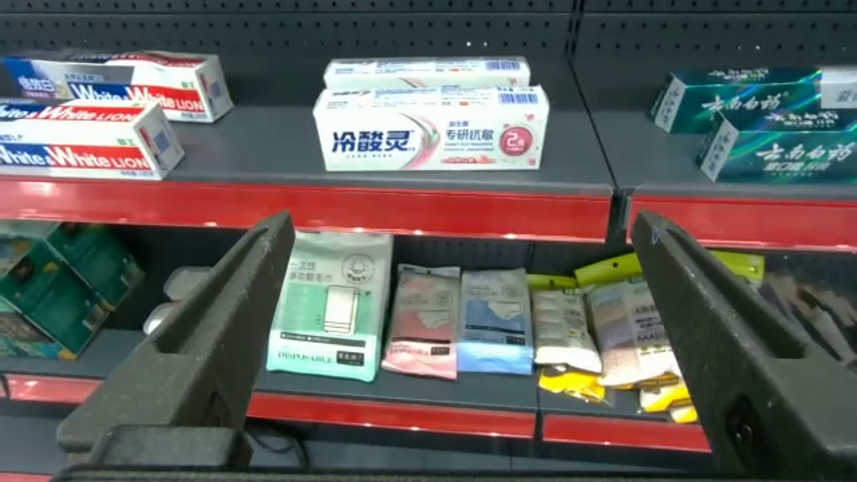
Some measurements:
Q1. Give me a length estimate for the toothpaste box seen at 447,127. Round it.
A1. ~18 centimetres.

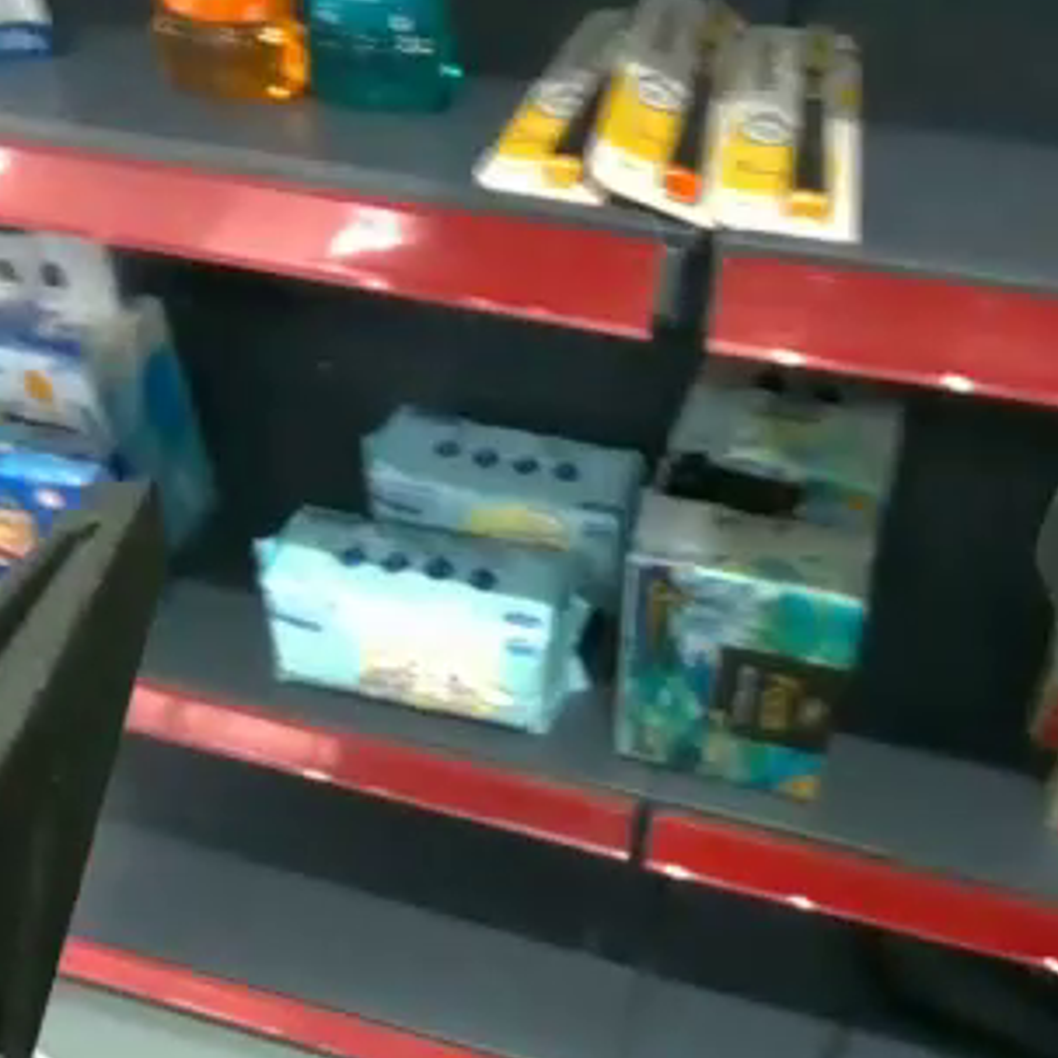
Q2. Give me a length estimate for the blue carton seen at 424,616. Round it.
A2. ~21 centimetres.

